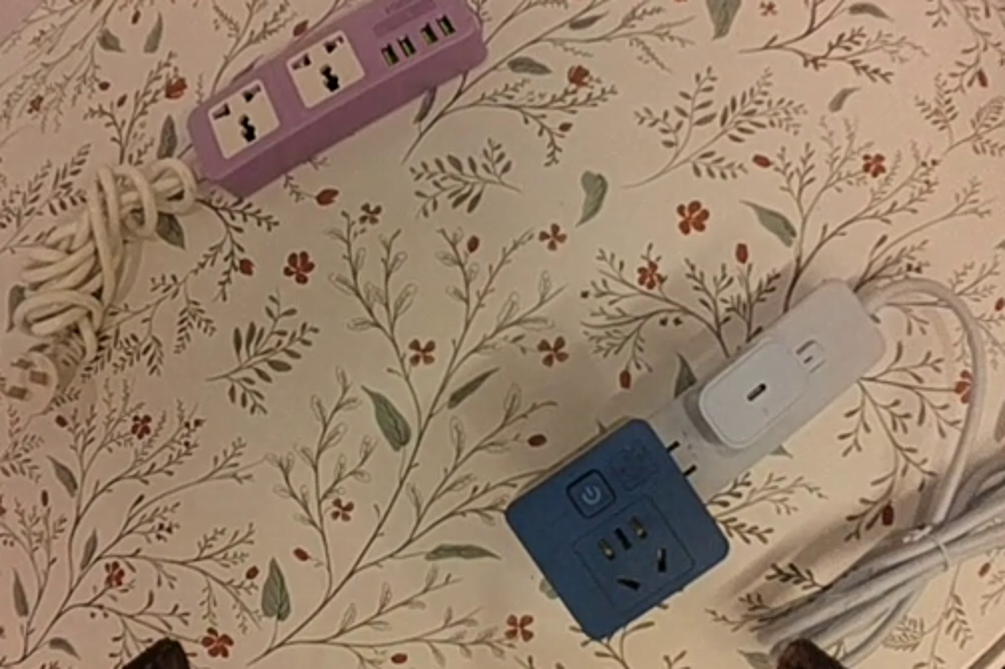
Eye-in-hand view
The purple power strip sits 31.3 cm from the camera.
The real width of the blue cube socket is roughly 5.7 cm.
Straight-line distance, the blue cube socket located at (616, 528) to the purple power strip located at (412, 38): 24.5 cm.
